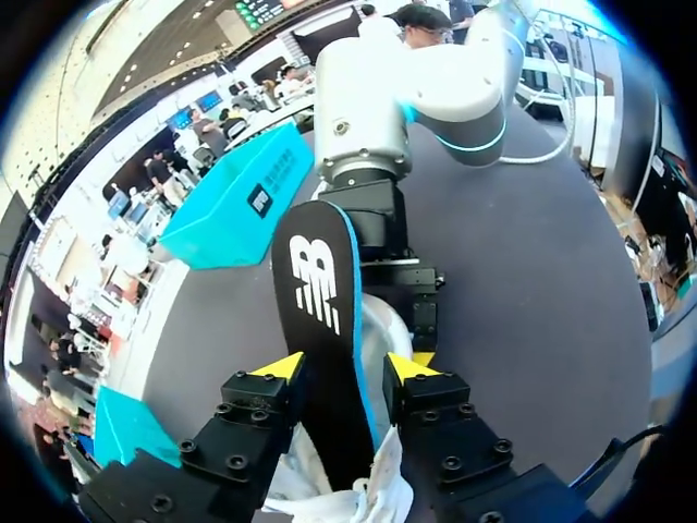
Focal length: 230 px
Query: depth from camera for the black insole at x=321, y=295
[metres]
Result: 0.130 metres
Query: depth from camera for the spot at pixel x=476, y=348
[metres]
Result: 0.201 metres
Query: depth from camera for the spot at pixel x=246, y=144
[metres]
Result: 0.581 metres
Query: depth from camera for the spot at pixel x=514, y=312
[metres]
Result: 0.201 metres
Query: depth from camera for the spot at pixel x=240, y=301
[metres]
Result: 0.385 metres
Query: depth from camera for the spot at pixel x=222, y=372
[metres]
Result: 0.307 metres
